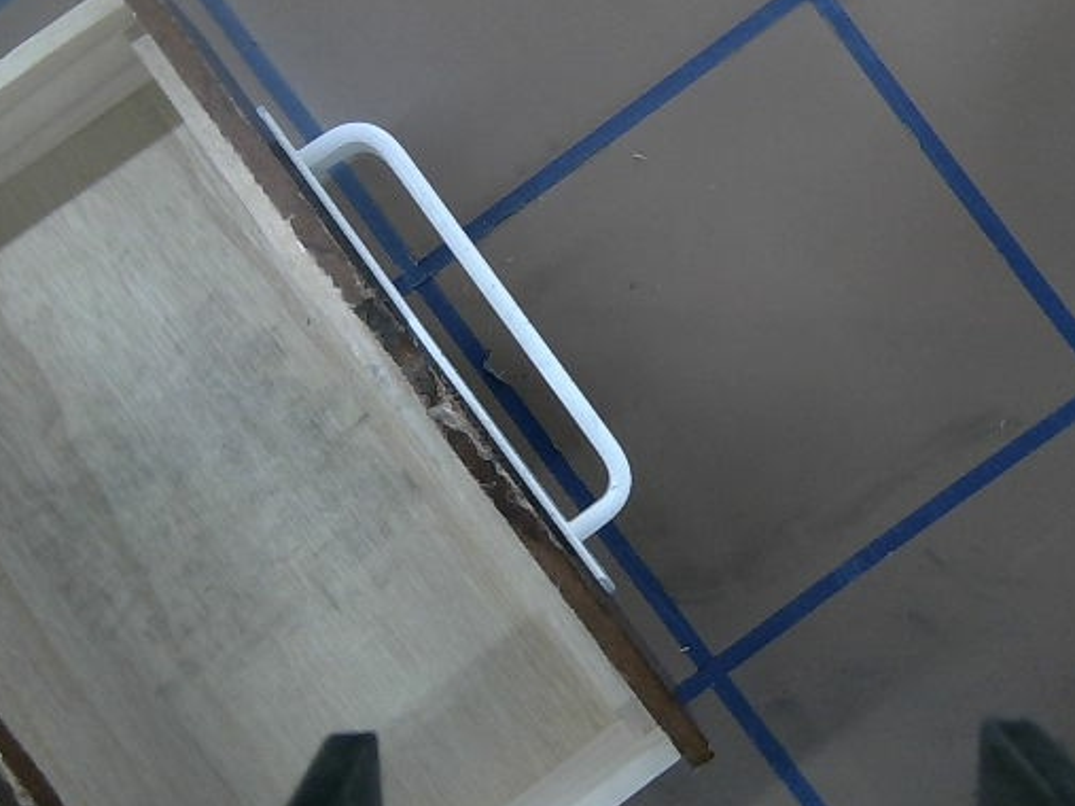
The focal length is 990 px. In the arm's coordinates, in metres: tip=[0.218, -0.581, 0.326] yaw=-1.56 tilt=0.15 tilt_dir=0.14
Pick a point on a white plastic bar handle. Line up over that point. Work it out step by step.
White plastic bar handle: pixel (348, 141)
Where the gripper would land: (645, 535)
Gap right in the image ≈ -0.100 m
Gap up in the image ≈ 0.152 m
Image right, in the arm's axes = (cos(yaw), sin(yaw)) = (cos(-1.56), sin(-1.56)) = (0.011, -1.000)
Image up, in the arm's axes = (-sin(yaw), cos(yaw)) = (1.000, 0.011)
Move = gap right * image right + gap up * image up = -0.100 * (0.011, -1.000) + 0.152 * (1.000, 0.011) = (0.151, 0.102) m
Target = tip + move = (0.218, -0.581) + (0.151, 0.102) = (0.369, -0.479) m
Length of the move = sqrt(0.151^2 + 0.102^2) = 0.182 m
Lined up before the move (within 0.02 m)? 0.182 >= 0.02, so no
